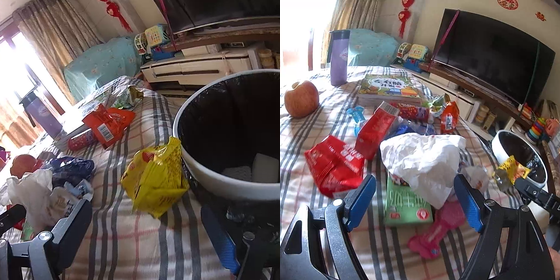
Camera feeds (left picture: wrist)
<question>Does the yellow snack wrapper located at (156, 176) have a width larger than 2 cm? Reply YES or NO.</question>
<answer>YES</answer>
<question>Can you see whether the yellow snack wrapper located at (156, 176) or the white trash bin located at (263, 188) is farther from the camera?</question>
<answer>the yellow snack wrapper</answer>
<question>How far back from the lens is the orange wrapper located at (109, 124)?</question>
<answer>approximately 10.6 in</answer>
